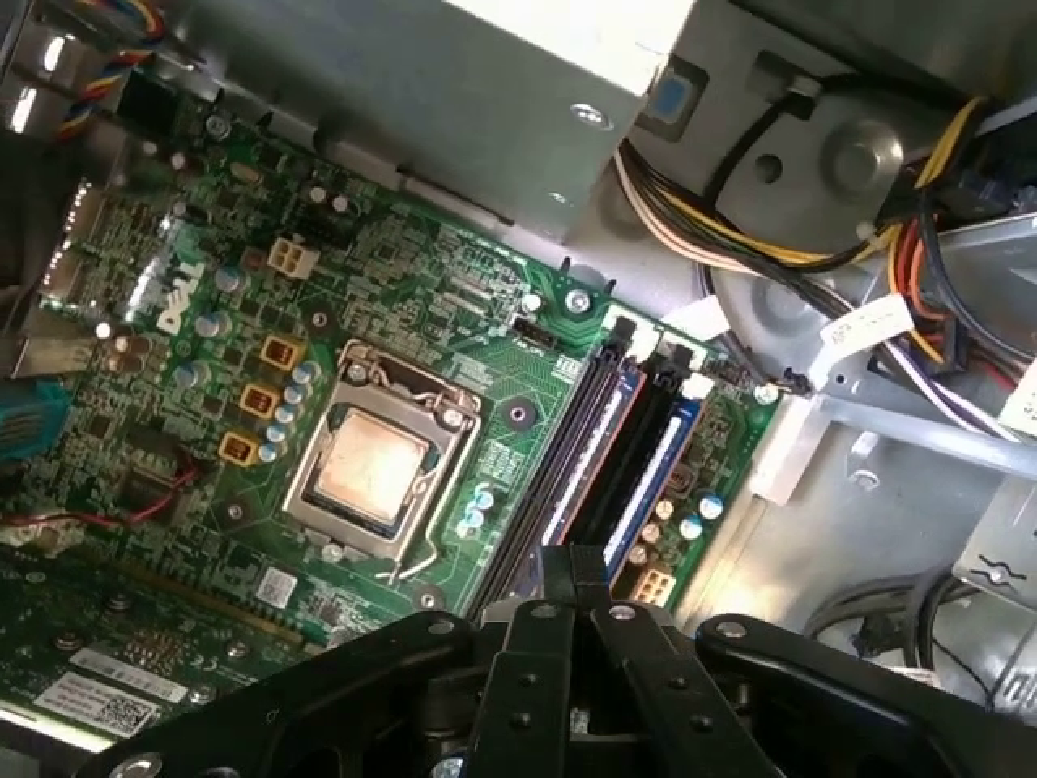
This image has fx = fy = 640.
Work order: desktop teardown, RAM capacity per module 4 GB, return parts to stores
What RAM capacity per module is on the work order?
The work order lists 4 GB per module.

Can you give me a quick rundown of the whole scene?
The view looks down into an open desktop computer with its motherboard exposed. Loose cable bundles run along the metal case on the right. A black gripper reaches in from the bottom edge.

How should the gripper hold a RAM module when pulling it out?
Release the clips, then grip it by the edges.

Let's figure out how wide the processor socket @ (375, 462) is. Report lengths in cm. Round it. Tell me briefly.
Somewhere near 5 centimetres.

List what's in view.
A green motherboard with a processor, memory sticks, bundled cables, a metal case and a black gripper.

